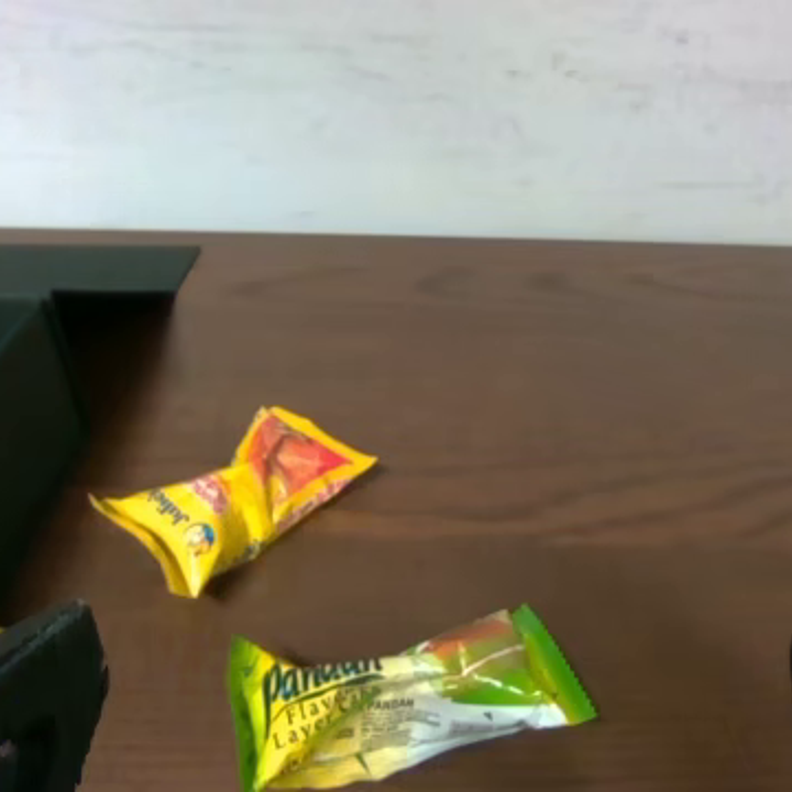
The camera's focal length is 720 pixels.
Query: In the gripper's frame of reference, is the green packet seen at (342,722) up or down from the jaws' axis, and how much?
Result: down by 12.2 centimetres
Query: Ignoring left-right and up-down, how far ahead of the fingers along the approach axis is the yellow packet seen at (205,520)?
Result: 16.9 centimetres
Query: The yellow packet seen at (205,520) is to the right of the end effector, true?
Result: no
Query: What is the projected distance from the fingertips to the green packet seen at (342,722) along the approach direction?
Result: 9.3 centimetres
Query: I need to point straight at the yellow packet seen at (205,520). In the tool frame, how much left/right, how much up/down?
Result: left by 9.4 centimetres, then down by 9.6 centimetres
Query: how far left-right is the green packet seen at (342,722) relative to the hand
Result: left by 3.1 centimetres
